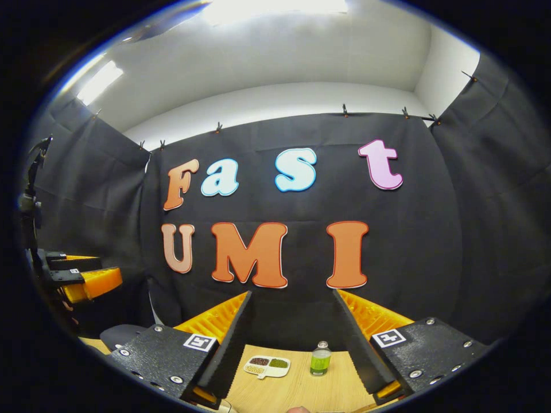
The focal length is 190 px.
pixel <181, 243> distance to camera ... 85.0 cm
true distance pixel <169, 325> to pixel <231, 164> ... 118.4 cm
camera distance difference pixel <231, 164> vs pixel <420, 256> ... 35.8 cm
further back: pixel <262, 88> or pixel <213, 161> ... pixel <262, 88>
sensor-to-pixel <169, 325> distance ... 77.9 cm
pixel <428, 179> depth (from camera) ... 59.9 cm
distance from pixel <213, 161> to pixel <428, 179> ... 107.0 cm
